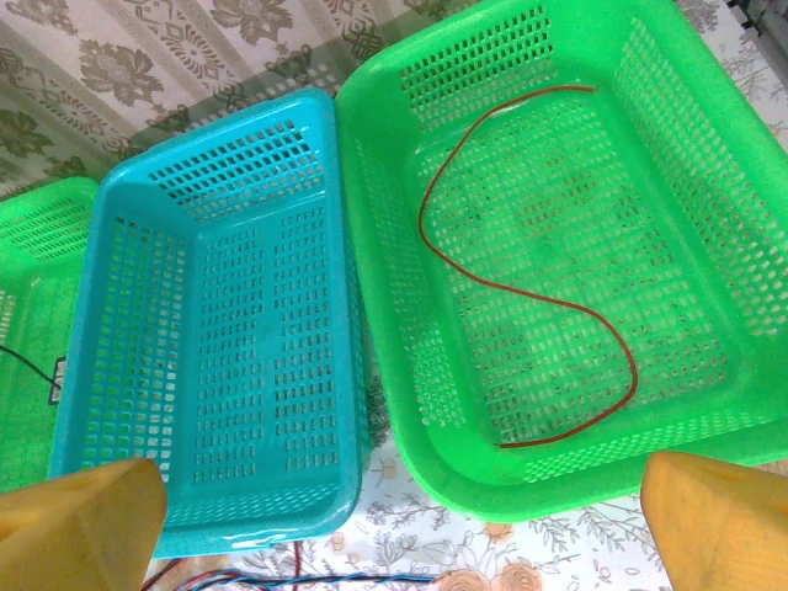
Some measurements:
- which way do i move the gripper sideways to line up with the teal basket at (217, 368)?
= left
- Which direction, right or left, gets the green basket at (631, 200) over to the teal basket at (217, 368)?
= left
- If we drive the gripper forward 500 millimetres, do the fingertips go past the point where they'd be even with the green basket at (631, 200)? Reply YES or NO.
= YES.
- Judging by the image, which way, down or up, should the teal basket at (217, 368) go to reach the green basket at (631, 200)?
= up
